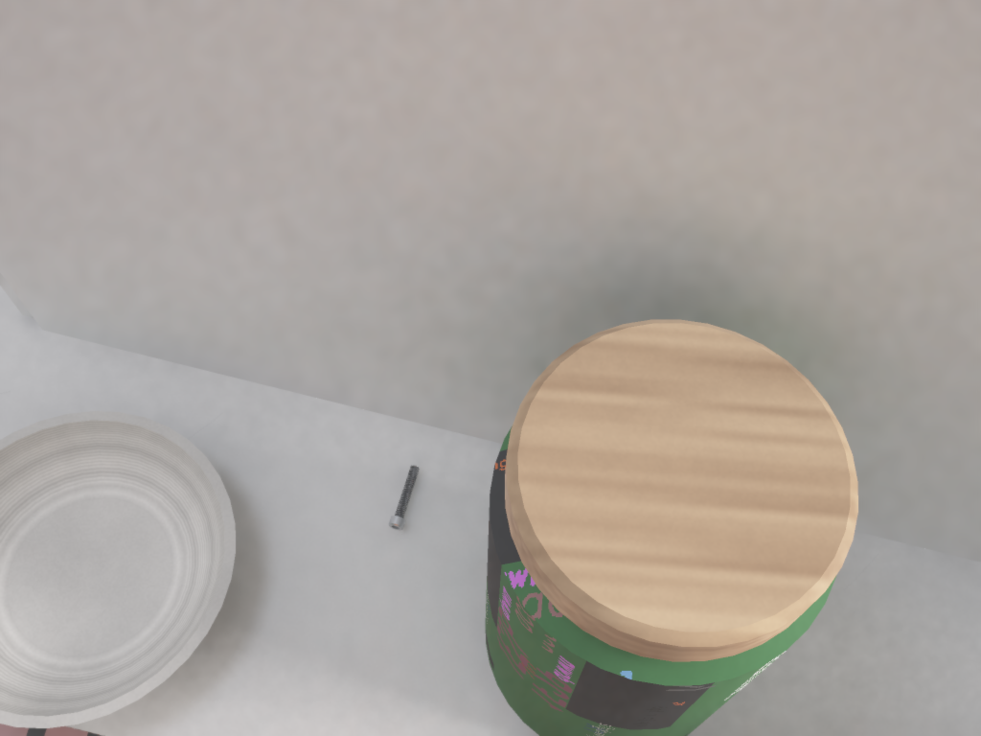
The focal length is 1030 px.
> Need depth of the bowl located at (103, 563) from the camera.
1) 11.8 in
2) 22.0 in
1)
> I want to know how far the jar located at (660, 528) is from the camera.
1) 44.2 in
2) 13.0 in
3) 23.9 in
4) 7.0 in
4)
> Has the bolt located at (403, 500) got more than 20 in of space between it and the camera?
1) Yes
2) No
2)
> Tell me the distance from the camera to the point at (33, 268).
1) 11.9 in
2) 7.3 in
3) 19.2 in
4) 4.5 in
1)
